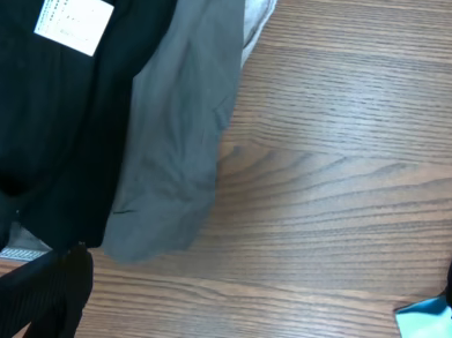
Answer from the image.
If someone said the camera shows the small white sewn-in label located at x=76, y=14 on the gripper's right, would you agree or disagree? disagree
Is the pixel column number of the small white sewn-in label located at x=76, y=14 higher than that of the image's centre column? no
